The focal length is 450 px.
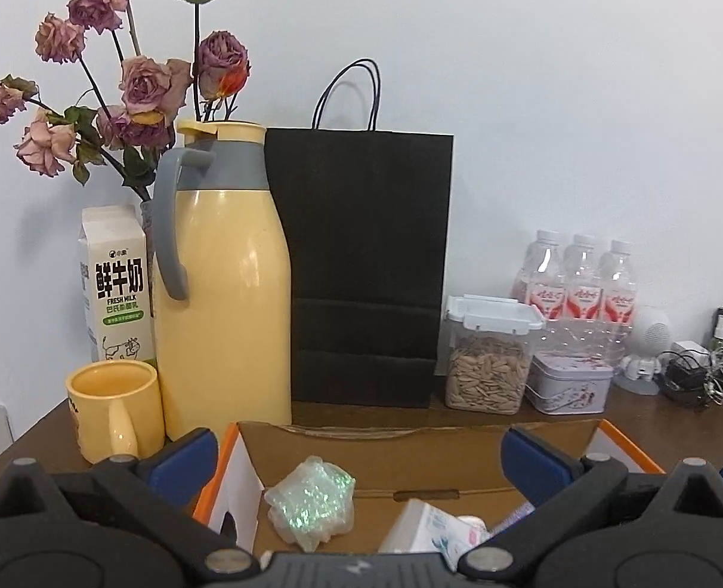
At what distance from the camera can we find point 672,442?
1.435 ft

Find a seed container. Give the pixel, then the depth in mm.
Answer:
(488, 365), 509 mm

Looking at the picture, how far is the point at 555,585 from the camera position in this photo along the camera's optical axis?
0.05 m

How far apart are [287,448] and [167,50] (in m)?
0.58

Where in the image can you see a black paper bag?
(363, 268)

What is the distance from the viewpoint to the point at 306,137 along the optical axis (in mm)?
495

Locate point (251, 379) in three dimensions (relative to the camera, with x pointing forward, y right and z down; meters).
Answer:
(0.399, -0.102, 0.079)

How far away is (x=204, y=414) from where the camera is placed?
0.39 metres

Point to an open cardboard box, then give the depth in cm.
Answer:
(422, 449), 34.7 cm

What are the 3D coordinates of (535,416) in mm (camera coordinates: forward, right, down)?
(518, 220, 152)

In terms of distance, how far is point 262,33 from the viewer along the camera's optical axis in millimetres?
550

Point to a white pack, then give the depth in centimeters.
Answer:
(422, 528), 18.8 centimeters

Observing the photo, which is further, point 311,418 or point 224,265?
point 311,418

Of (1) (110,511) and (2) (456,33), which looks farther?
(2) (456,33)

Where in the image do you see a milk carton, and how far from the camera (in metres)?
(116, 293), 0.452 metres

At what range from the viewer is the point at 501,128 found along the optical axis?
1.903ft

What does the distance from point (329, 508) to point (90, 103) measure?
0.67 metres

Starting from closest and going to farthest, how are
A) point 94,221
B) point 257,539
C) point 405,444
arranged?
point 257,539 < point 405,444 < point 94,221

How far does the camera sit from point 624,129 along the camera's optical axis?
0.57 m

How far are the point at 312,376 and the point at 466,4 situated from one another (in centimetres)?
56.4

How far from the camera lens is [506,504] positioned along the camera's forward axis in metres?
0.34

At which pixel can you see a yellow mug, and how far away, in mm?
[116, 409], 329 mm

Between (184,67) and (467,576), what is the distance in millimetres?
476
